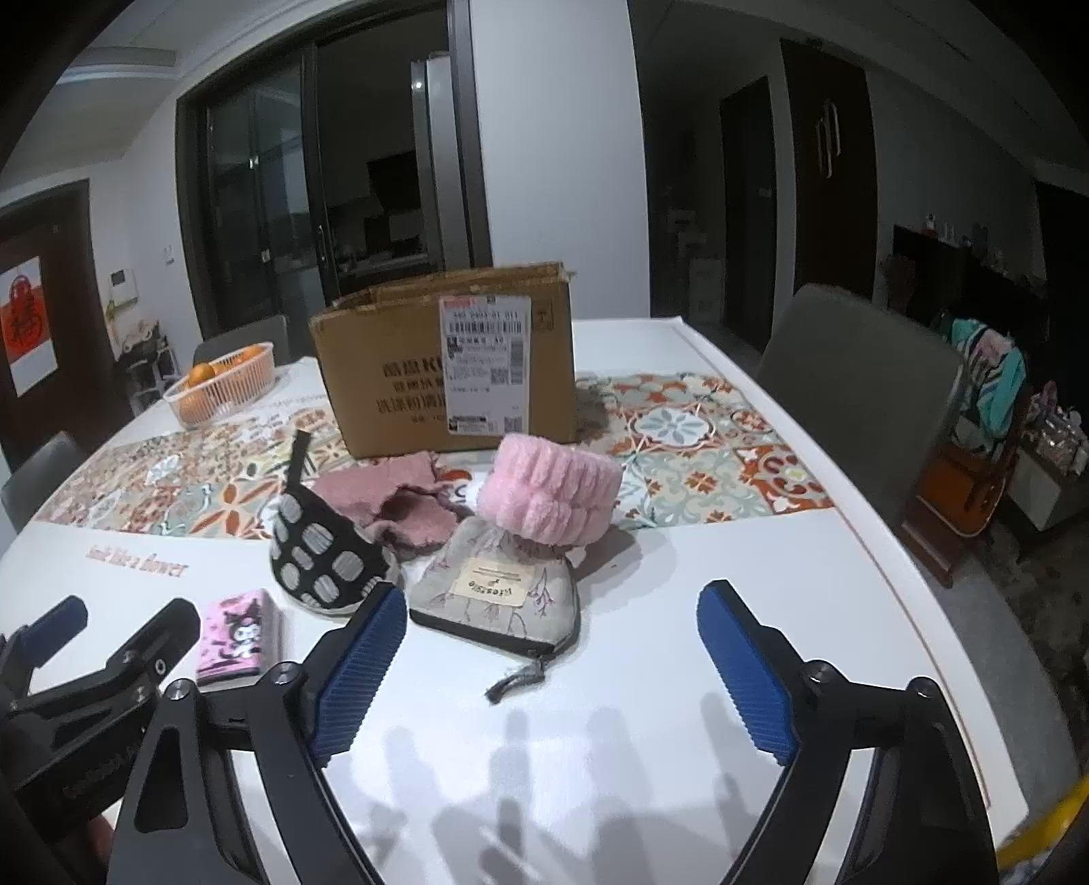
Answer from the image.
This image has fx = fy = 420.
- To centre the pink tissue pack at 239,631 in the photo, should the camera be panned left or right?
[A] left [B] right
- A
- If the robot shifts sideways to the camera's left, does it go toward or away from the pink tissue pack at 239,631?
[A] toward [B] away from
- A
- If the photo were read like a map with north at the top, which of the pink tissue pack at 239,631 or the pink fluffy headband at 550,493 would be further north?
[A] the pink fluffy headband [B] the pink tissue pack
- A
